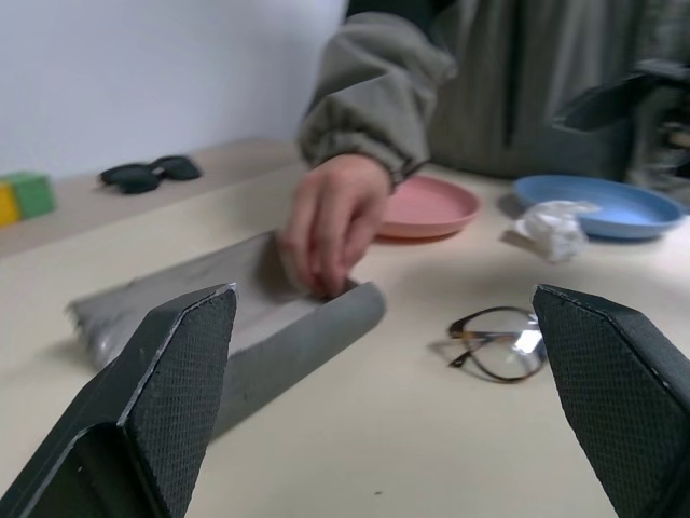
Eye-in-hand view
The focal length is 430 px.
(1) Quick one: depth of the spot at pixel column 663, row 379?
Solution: About 0.062 m.
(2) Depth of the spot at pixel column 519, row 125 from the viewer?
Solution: About 0.633 m.
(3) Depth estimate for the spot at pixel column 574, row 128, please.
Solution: About 0.268 m.
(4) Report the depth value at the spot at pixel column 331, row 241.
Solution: About 0.299 m.
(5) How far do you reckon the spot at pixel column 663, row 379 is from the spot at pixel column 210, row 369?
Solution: About 0.079 m.
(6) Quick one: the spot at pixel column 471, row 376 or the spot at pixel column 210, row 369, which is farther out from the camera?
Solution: The spot at pixel column 471, row 376.
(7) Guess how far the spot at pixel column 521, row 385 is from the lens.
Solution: About 0.250 m.
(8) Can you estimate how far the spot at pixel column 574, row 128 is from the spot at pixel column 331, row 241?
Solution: About 0.173 m.
